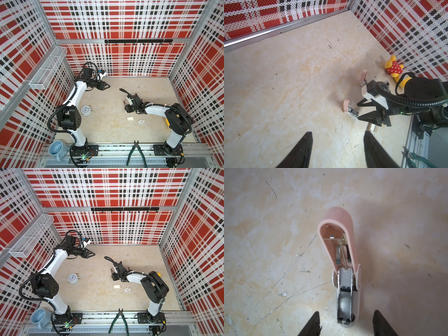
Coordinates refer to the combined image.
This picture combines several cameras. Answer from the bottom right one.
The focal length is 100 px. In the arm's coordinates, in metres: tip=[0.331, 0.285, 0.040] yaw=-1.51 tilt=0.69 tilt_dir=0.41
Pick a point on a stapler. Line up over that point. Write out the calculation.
Stapler: pixel (345, 272)
Going straight down, the gripper lands at: (347, 313)
Gap right in the image ≈ -0.001 m
Gap up in the image ≈ 0.039 m
Image right, in the arm's axes = (cos(yaw), sin(yaw)) = (cos(-1.51), sin(-1.51)) = (0.061, -0.998)
Image up, in the arm's axes = (-sin(yaw), cos(yaw)) = (0.998, 0.061)
Move = gap right · image right + gap up · image up = -0.001 · (0.061, -0.998) + 0.039 · (0.998, 0.061) = (0.039, 0.003) m
Target = tip + move = (0.331, 0.285) + (0.039, 0.003) = (0.370, 0.288) m
Distance to move = √(0.039² + 0.003²) = 0.039 m
Lined up to begin with (within 0.02 m)? 0.039 ≥ 0.02, so no
